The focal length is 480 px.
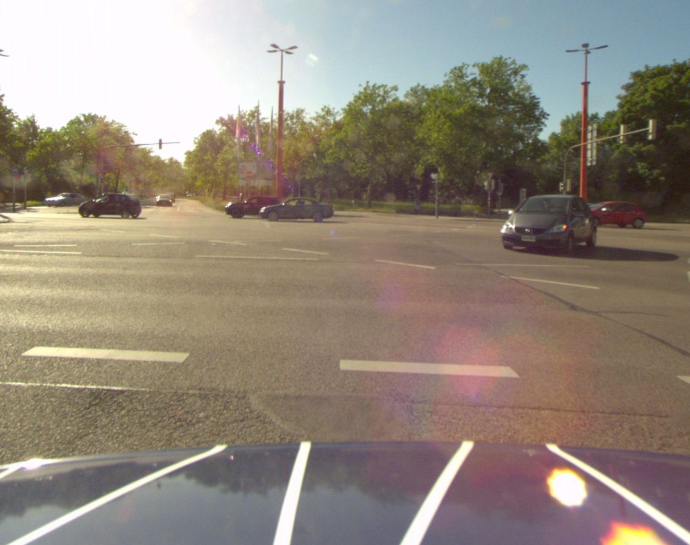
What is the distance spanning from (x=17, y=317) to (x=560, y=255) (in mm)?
13672

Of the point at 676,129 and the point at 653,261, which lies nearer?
the point at 653,261

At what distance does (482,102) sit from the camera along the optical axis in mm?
52161

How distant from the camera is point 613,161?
44.9 meters

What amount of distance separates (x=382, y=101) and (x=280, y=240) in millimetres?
40241

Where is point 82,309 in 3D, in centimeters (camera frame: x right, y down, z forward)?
(-375, 51, 663)

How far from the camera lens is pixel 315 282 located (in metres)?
9.34

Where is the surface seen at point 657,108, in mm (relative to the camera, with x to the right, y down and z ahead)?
(24628, -13192, 38947)

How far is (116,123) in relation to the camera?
69291 mm

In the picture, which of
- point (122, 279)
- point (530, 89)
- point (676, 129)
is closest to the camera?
point (122, 279)

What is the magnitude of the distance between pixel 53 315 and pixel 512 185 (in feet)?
186

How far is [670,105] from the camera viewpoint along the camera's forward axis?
38048 millimetres

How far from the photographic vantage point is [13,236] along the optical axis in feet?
49.2

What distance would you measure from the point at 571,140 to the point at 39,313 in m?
85.9

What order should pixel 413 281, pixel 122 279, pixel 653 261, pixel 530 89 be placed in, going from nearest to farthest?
pixel 122 279 < pixel 413 281 < pixel 653 261 < pixel 530 89

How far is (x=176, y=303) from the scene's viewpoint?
7253mm

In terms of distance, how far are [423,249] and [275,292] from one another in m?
7.98

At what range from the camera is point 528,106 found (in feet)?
167

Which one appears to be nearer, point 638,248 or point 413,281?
point 413,281

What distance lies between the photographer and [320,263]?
11949 mm

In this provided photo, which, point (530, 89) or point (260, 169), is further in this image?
point (530, 89)

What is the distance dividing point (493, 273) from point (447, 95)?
49.6 meters

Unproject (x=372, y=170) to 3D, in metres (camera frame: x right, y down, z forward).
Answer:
(2.79, -11.44, 52.50)
